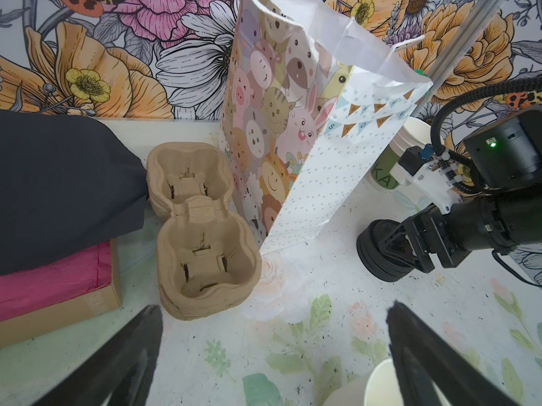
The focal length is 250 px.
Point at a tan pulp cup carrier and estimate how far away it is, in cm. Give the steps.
Location: (208, 258)
Opposite edges: (195, 142), (214, 313)
Apparent span = sqrt((214 - 195)^2 + (313 - 142)^2) = 172 px
True span: about 21.3 cm
Distance = focal length * true span / apparent span = 250 * 21.3 / 172 = 31.0 cm
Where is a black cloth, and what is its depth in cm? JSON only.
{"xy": [46, 191], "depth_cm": 27.6}
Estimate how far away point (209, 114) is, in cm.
55.0
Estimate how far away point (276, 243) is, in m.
0.355
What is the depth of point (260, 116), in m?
0.287
